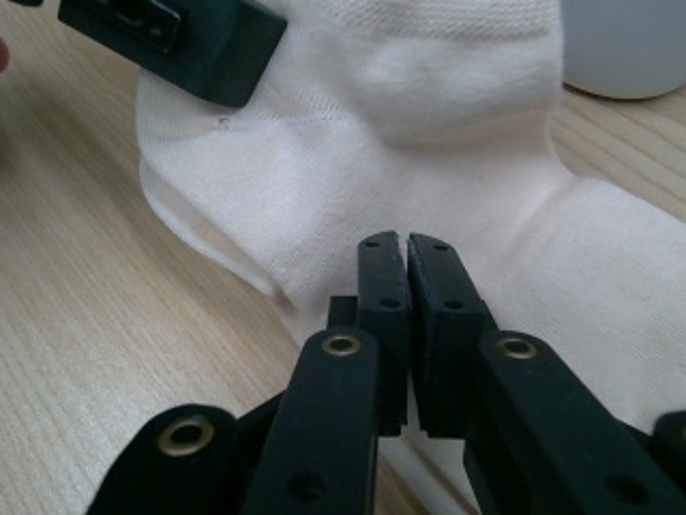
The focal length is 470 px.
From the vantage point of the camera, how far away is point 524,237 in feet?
0.34

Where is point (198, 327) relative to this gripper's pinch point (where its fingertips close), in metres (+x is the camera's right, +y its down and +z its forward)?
(-0.049, 0.011, 0.004)

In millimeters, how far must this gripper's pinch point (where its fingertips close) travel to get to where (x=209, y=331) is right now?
48

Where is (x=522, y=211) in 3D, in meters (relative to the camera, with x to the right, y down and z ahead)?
(0.042, -0.011, 0.107)

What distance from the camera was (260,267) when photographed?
0.330ft

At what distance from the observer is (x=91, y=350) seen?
0.12 metres

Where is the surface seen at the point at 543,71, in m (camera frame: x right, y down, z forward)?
(0.037, -0.034, 0.084)

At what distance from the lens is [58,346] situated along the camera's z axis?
0.12 meters

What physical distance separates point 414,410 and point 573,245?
5.0cm

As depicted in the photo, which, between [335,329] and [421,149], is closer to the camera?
[335,329]

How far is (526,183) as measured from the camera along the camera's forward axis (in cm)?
11.0

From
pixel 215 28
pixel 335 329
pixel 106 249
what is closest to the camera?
pixel 335 329

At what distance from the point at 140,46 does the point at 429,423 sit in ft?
0.30

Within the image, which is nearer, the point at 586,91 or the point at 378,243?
the point at 378,243

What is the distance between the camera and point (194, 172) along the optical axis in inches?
3.87

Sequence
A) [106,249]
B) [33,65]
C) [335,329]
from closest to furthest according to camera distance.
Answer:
1. [335,329]
2. [106,249]
3. [33,65]

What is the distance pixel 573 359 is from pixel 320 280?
0.173ft

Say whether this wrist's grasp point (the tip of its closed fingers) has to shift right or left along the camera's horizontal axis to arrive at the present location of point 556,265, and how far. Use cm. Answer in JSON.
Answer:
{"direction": "right", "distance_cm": 3.2}

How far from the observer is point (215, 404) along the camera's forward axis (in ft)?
0.34

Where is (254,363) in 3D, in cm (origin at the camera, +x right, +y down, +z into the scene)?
(-2.1, 2.5, 11.0)

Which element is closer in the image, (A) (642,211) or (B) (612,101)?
(A) (642,211)

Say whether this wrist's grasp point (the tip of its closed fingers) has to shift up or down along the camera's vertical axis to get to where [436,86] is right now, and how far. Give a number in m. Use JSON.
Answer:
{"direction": "up", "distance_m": 0.039}

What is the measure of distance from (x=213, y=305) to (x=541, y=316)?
0.253 feet

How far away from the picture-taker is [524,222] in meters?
0.11

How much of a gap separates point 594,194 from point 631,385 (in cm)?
4.6

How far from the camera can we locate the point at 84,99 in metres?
0.16

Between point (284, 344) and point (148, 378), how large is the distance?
33 mm
